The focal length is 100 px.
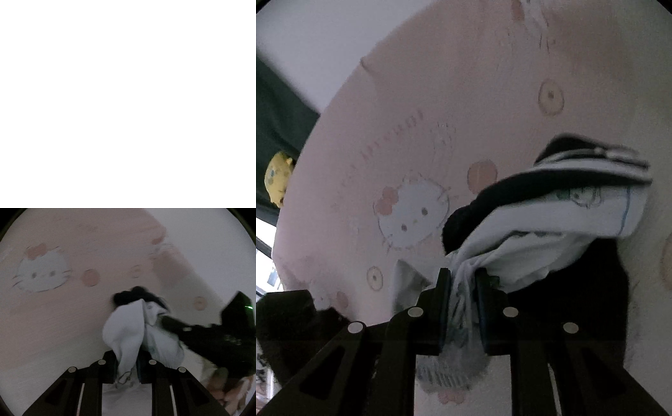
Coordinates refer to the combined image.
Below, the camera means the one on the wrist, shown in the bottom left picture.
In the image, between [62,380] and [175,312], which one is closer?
[62,380]

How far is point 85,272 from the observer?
0.280m

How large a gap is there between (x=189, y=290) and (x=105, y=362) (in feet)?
1.409

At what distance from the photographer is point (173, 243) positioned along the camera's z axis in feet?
1.287

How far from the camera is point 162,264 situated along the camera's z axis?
0.434 meters

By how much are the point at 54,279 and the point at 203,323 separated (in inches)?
21.70

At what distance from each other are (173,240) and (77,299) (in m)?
0.572

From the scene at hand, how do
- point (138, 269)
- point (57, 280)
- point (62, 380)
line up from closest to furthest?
point (62, 380) < point (57, 280) < point (138, 269)

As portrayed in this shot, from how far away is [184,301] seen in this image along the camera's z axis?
14.93 inches

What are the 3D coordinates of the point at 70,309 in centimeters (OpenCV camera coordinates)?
(-15.0, -1.8, 22.8)

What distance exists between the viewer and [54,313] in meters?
0.197

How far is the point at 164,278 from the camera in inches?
17.31

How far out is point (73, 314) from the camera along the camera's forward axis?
8.90 inches

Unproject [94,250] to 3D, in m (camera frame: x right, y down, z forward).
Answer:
(-0.116, -0.229, 0.272)

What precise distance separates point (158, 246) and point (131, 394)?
0.623 m

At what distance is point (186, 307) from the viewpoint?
0.375 meters

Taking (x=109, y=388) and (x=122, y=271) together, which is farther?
(x=122, y=271)

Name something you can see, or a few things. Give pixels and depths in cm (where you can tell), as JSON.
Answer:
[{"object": "pink Hello Kitty bed sheet", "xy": [47, 320], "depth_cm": 17.9}, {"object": "white wall", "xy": [216, 248]}]
